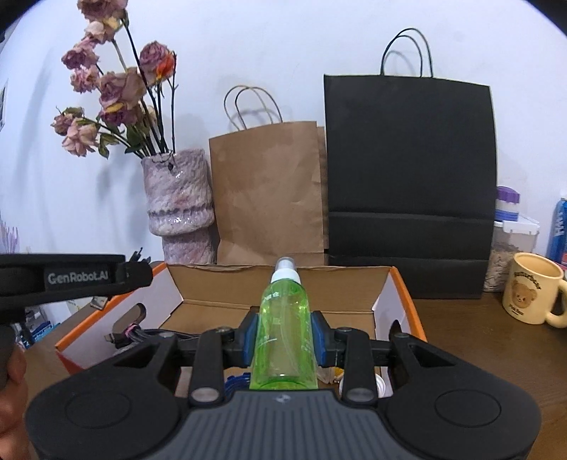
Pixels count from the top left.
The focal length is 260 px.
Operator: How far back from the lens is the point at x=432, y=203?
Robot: 31.4 cm
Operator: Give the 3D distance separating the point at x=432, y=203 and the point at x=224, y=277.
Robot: 30.7 cm
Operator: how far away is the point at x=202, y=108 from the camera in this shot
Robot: 45.8 cm
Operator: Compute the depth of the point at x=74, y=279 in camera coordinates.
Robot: 9.3 cm
